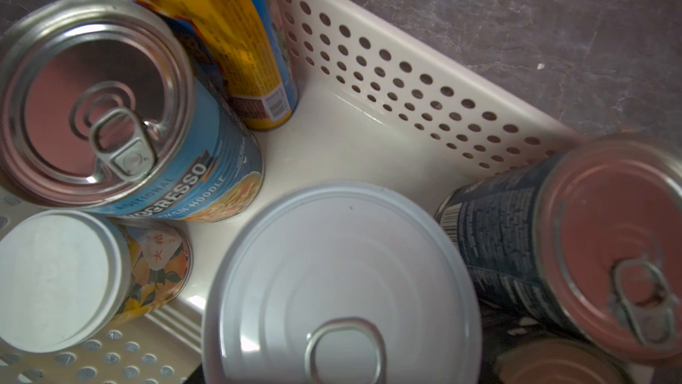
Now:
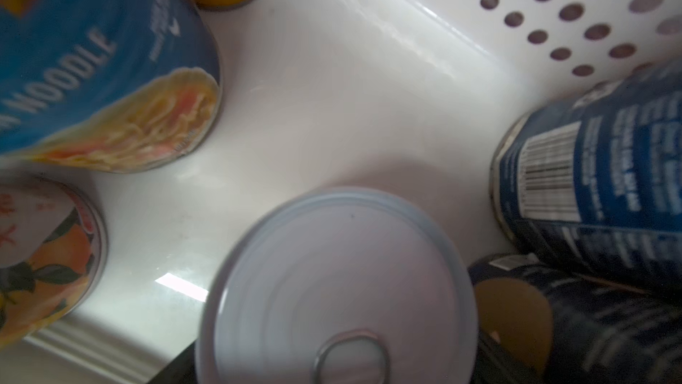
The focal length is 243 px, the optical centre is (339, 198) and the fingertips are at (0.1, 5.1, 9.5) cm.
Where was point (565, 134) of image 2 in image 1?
[456, 209]
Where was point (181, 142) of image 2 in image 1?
[239, 207]
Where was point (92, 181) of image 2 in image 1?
[188, 227]
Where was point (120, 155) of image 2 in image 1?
[211, 216]
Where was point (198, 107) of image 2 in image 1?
[250, 189]
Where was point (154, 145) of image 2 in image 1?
[227, 210]
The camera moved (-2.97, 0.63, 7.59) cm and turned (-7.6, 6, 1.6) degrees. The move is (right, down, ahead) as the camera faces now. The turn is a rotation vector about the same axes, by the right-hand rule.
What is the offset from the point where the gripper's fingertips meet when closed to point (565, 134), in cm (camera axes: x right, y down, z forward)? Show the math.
Same point in image 1: (456, 209)
Lens distortion: small
With the camera's turn undone = (456, 209) rotated by (7.6, -6, -1.6) degrees = (426, 174)
Parallax in x = 426 − 565 = -139 px
Pixels from centre = 426 − 339 = 87 px
Depth = (focal length × move right − pixels from centre × move ahead) / parallax = (243 × (-2.97) − 87 × 7.59) / (-139) = (-721.71 − 660.33) / (-139) = -1382.04 / (-139) = 9.9 cm
Right of the camera = (x − centre x) × depth / focal length = (565 − 339) × 9.9 / 243 = 9.2 cm
Down from the camera = (y − centre y) × depth / focal length = (134 − 198) × 9.9 / 243 = -2.6 cm
Offset = (right, down, depth) − fingertips = (9.2, -2.6, 9.9) − (0.1, 5.1, 9.5) = (9.1, -7.7, 0.4) cm
Between the fingers? no
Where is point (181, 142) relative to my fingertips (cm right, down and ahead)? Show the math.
Same point in image 1: (239, 207)
Lens distortion: small, but non-square pixels can throw off triangulation
Depth ≈ 10.4 cm
Right of the camera ≈ -6.7 cm
Down from the camera ≈ -2.2 cm
Offset = (right, down, depth) − fingertips = (-6.7, -2.2, 10.4) − (0.1, 5.1, 9.5) = (-6.8, -7.3, 0.9) cm
Between the fingers? no
